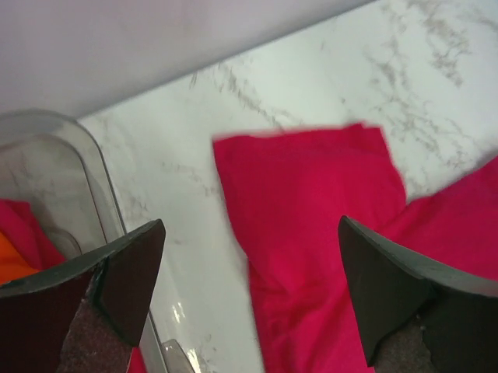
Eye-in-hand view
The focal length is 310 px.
Does reaching the crimson cloth at x=289, y=184 mean moving the hand left or right?
Right.
how far ahead of the gripper tips is the crimson cloth at x=289, y=184 along its axis
11.3 centimeters.
